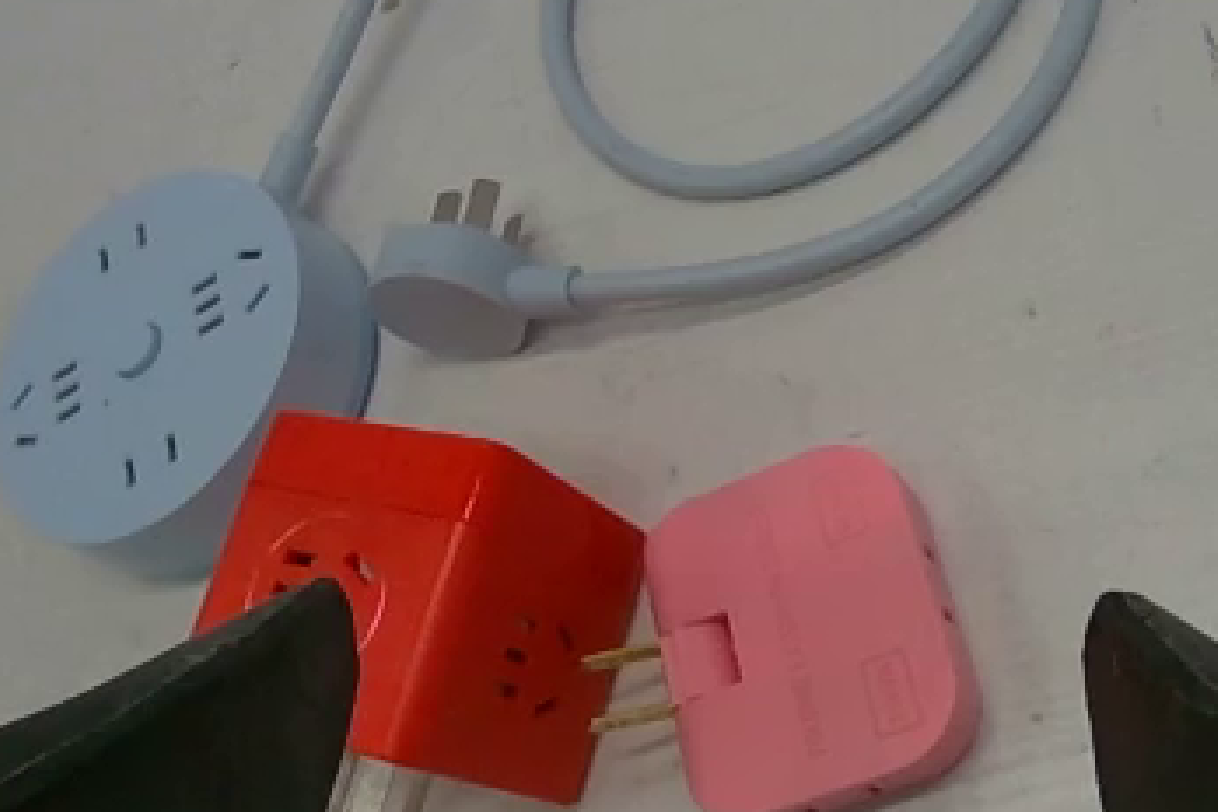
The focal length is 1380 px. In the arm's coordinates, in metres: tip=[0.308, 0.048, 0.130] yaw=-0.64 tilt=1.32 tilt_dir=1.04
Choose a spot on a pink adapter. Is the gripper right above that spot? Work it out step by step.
Pink adapter: at (799, 607)
Spot straight below the gripper: (994, 802)
Gap right in the image ≈ -0.029 m
Gap up in the image ≈ 0.034 m
Image right, in the arm's axes = (cos(yaw), sin(yaw)) = (cos(-0.64), sin(-0.64)) = (0.802, -0.597)
Image up, in the arm's axes = (-sin(yaw), cos(yaw)) = (0.597, 0.802)
Move = gap right × image right + gap up × image up = -0.029 × (0.802, -0.597) + 0.034 × (0.597, 0.802) = (-0.003, 0.045) m
Goal = tip + move = (0.308, 0.048) + (-0.003, 0.045) = (0.305, 0.093) m
Length of the move = √((-0.003)² + 0.045²) = 0.045 m
Lined up (within 0.02 m)? 0.045 ≥ 0.02, so no
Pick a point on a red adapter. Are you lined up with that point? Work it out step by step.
Red adapter: at (481, 572)
Spot straight below the gripper: (994, 802)
Gap right in the image ≈ -0.074 m
Gap up in the image ≈ 0.034 m
Image right, in the arm's axes = (cos(yaw), sin(yaw)) = (cos(-0.64), sin(-0.64)) = (0.802, -0.597)
Image up, in the arm's axes = (-sin(yaw), cos(yaw)) = (0.597, 0.802)
Move = gap right × image right + gap up × image up = -0.074 × (0.802, -0.597) + 0.034 × (0.597, 0.802) = (-0.039, 0.071) m
Goal = tip + move = (0.308, 0.048) + (-0.039, 0.071) = (0.269, 0.119) m
Length of the move = √((-0.039)² + 0.071²) = 0.081 m
Lined up (within 0.02 m)? 0.081 ≥ 0.02, so no
